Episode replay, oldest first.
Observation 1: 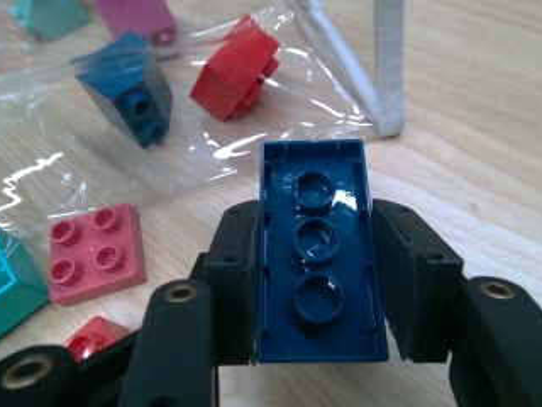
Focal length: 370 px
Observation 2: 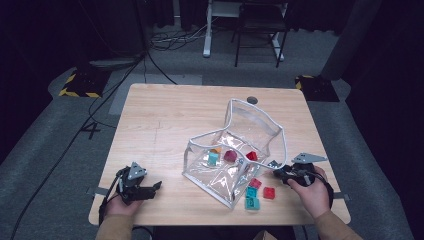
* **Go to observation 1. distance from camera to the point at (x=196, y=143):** 6.6 in
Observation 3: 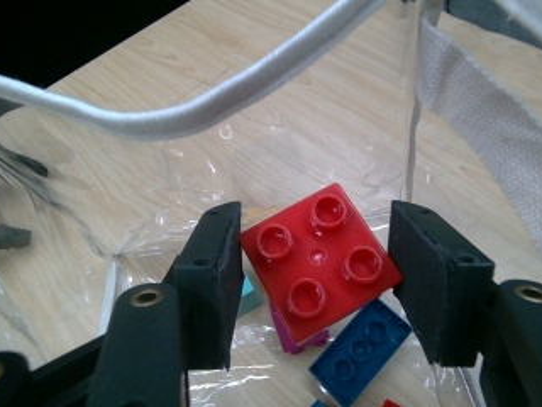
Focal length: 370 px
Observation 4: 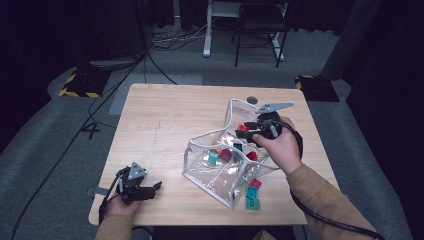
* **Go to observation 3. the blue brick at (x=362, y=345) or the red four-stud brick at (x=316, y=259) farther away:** the blue brick
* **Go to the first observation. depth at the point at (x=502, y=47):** 7.0 in
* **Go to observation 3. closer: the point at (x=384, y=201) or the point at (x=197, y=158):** the point at (x=384, y=201)
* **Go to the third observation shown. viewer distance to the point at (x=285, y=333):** 9.5 in
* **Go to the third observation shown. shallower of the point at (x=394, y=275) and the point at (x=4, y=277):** the point at (x=394, y=275)
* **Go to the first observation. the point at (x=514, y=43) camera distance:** 7.1 in
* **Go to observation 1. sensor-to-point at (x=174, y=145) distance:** 6.7 in
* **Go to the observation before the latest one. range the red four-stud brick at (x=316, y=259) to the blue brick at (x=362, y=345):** 6.2 in
